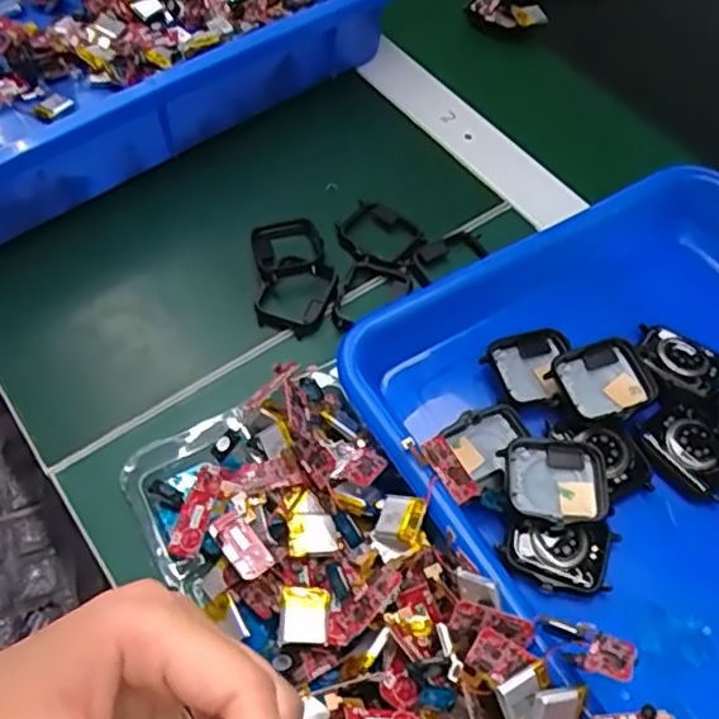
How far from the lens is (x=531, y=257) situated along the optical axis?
0.362 metres

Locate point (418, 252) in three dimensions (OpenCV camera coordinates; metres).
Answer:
(0.033, -0.060, 0.402)

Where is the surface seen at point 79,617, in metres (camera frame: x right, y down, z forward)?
(-0.078, 0.072, 0.201)

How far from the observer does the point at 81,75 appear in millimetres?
485

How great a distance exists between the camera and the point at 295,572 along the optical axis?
29.0 centimetres

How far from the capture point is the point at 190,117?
0.415m

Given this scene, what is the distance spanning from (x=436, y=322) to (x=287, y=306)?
8.4cm

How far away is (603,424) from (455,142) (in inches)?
8.94

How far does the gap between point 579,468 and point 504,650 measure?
0.302 ft

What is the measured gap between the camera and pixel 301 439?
0.303 metres

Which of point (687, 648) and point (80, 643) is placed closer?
point (80, 643)

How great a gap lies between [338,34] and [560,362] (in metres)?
0.252

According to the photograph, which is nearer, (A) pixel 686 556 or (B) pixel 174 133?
(A) pixel 686 556

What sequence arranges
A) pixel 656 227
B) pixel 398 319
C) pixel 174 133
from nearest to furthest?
pixel 398 319
pixel 656 227
pixel 174 133

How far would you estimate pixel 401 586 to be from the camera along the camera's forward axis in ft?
0.932

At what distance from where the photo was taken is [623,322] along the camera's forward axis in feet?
1.278

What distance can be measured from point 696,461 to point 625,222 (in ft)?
0.427

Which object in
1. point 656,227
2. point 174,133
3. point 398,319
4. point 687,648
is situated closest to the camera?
point 687,648

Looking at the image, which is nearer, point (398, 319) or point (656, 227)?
point (398, 319)

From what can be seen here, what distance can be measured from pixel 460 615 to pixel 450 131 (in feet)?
1.056

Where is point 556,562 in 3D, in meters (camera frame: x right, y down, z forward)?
(0.080, 0.083, 0.295)

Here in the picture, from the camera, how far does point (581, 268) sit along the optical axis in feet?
1.229

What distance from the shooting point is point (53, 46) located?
48.2 centimetres
